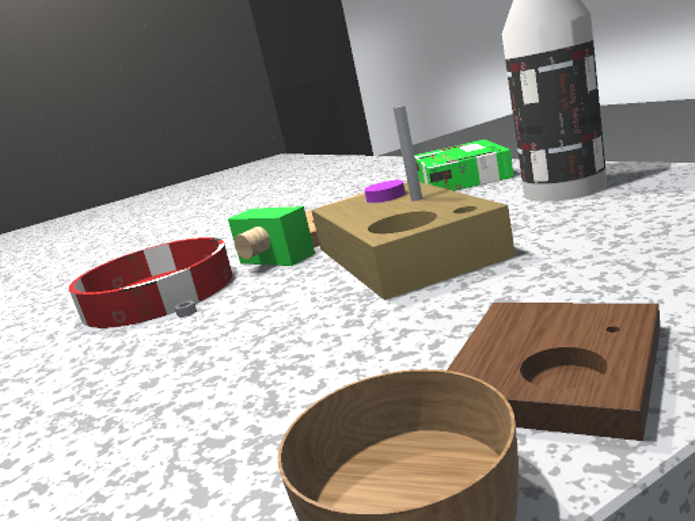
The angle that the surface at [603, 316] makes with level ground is 0°.
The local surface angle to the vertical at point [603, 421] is 0°.
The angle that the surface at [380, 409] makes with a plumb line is 6°.
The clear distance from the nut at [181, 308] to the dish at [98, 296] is 0.5 cm.
